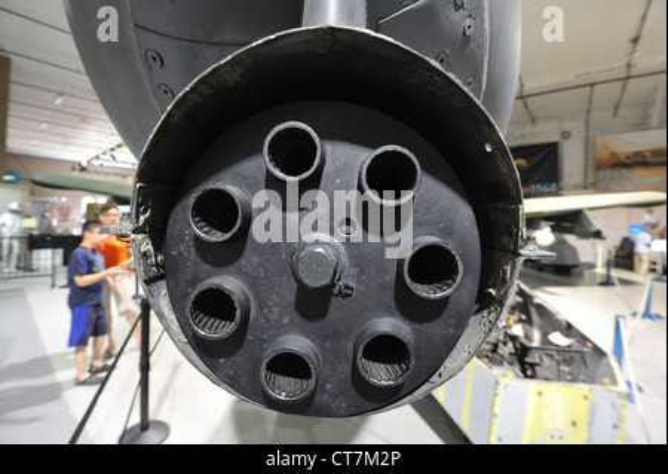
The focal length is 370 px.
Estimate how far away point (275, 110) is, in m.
1.12
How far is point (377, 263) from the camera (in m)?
1.11
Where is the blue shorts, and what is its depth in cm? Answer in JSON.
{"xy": [86, 324], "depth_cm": 326.0}
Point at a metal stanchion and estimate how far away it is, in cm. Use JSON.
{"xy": [144, 424], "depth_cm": 266.7}
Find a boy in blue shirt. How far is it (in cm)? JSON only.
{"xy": [88, 302], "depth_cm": 324.1}
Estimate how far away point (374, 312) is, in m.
1.11
